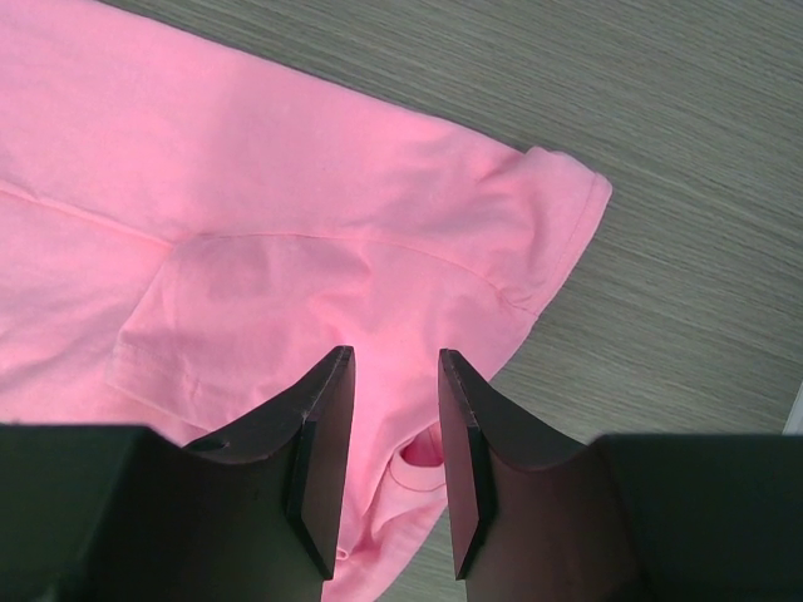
In the gripper's forward direction, the gap from the tips to the pink cloth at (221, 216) measures 13.9 centimetres.
The side-to-side move that centers the gripper on the pink cloth is 10.4 centimetres to the left.
